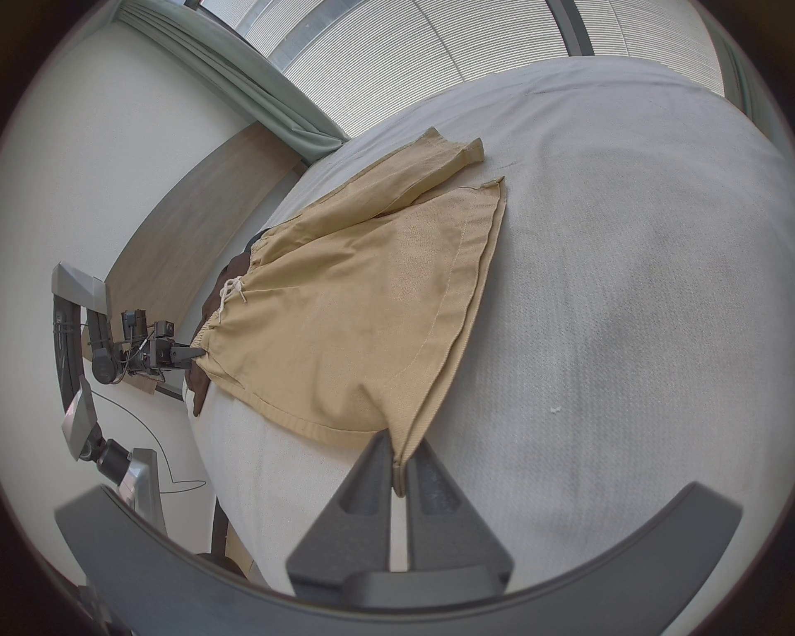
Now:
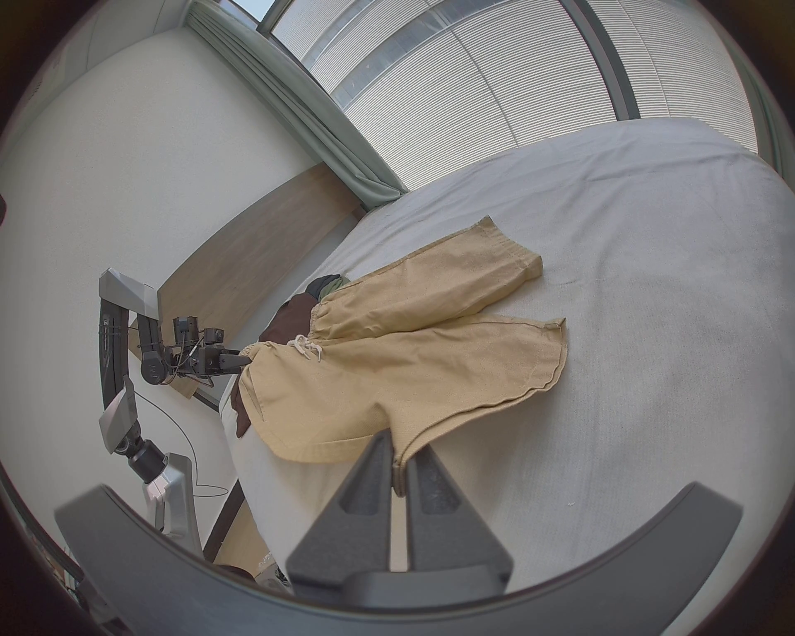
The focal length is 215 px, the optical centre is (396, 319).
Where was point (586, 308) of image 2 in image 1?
[531, 182]
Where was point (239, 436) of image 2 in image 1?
[196, 415]
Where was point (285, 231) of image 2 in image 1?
[222, 197]
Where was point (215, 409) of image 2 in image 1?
[179, 398]
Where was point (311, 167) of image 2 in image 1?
[245, 128]
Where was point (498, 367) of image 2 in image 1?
[427, 251]
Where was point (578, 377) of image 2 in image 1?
[531, 245]
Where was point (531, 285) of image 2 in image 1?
[471, 170]
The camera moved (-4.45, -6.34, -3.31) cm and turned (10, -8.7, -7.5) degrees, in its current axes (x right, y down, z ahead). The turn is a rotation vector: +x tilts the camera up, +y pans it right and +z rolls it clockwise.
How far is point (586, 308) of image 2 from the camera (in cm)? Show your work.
In image 1: (531, 182)
Lens distortion: too large to triangulate
Depth ≈ 17.6 cm
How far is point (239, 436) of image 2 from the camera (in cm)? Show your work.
In image 1: (196, 415)
Lens distortion: too large to triangulate
Depth ≈ 41.4 cm
